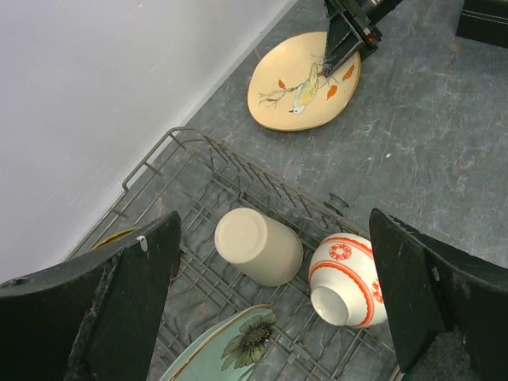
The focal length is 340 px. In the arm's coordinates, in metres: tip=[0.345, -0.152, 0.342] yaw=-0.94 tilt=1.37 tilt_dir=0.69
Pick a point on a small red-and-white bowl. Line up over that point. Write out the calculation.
Small red-and-white bowl: at (346, 290)
Going straight down, the gripper lands at: (343, 293)
Offset right in the picture ~ 0.003 m
Offset up in the picture ~ 0.003 m
Picture right, in the arm's axes = (cos(yaw), sin(yaw)) = (cos(-0.94), sin(-0.94)) = (0.590, -0.808)
Picture up, in the arm's axes = (-sin(yaw), cos(yaw)) = (0.808, 0.590)
Move = offset right * picture right + offset up * picture up = 0.003 * (0.590, -0.808) + 0.003 * (0.808, 0.590) = (0.004, -0.001) m
Goal = tip + move = (0.345, -0.152) + (0.004, -0.001) = (0.349, -0.153) m
Distance to move = sqrt(0.004**2 + (-0.001)**2) = 0.004 m
Lined up to begin with (within 0.02 m)? 0.004 < 0.02, so yes
